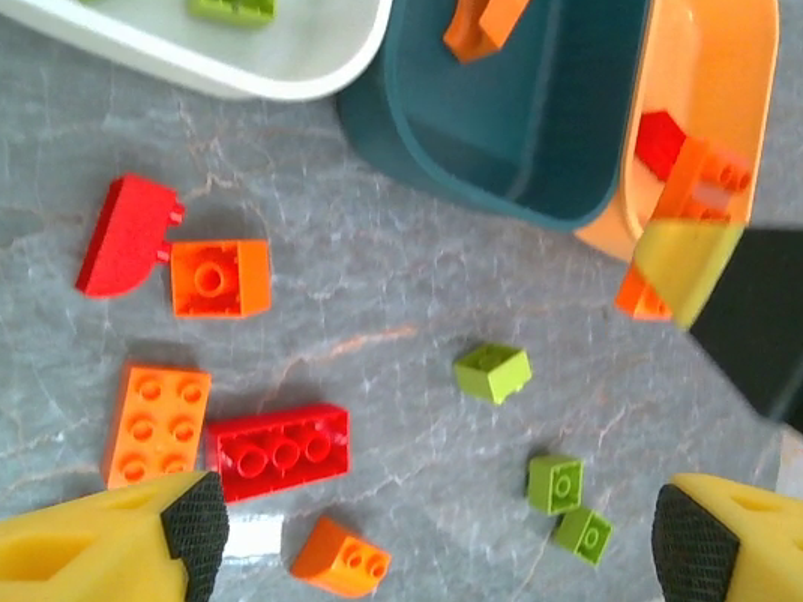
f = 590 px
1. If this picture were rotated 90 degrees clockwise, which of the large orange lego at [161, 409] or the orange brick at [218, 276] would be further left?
the large orange lego
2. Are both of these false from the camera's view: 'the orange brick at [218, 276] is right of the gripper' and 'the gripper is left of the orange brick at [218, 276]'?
yes
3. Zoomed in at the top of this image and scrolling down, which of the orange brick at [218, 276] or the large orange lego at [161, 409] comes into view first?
the orange brick
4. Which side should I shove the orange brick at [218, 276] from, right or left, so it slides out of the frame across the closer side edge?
right
